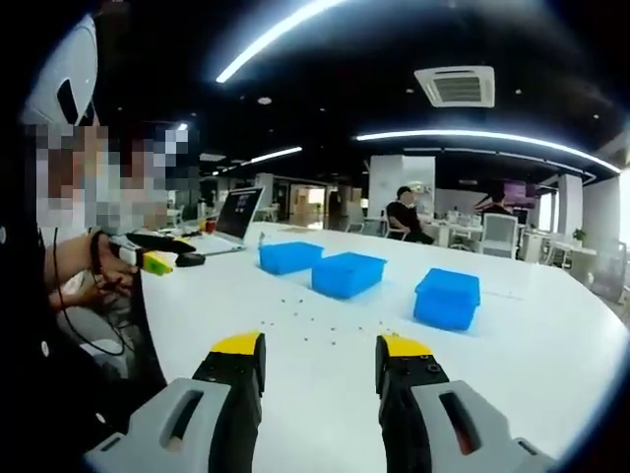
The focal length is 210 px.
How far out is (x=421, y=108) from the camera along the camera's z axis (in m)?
2.328

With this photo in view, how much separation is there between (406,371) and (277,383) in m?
0.171

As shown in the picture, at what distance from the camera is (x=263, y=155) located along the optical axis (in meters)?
4.700

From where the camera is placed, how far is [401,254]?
2.625 feet

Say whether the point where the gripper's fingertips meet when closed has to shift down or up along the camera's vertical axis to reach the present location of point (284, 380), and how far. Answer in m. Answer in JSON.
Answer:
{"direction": "down", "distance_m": 0.099}

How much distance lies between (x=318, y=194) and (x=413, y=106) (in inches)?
113.25

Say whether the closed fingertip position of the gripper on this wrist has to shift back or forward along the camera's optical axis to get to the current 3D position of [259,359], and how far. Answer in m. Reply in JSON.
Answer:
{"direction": "back", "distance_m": 0.042}

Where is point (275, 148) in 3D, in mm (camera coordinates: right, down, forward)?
(-1076, -2202, 4625)

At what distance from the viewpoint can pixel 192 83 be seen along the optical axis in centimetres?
181.6

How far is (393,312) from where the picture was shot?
0.345 meters

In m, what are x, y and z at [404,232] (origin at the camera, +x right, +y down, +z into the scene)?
(1.090, -0.092, 2.528)

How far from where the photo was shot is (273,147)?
4.585 m

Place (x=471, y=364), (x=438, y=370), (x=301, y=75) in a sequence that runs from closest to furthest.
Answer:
(x=438, y=370), (x=471, y=364), (x=301, y=75)

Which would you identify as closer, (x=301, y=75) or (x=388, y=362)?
(x=388, y=362)

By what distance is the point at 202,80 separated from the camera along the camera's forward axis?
1817 millimetres

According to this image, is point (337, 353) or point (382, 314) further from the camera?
point (382, 314)

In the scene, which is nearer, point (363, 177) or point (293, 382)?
point (293, 382)

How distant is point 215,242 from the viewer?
2.734ft

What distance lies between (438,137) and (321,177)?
2.815m

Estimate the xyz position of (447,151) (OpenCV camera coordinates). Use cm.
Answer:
(306.1, -210.5, 397.0)

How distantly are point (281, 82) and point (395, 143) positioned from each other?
9.924ft

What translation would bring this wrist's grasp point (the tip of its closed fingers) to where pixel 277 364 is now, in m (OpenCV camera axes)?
(-0.062, 0.094, 0.085)

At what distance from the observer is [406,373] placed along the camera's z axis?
66 mm

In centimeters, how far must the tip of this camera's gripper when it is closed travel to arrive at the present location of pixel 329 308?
24.6

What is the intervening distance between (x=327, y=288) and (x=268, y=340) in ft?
0.646

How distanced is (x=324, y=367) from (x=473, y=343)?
0.232 metres

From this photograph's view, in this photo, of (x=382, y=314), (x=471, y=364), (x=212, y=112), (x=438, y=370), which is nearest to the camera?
(x=438, y=370)
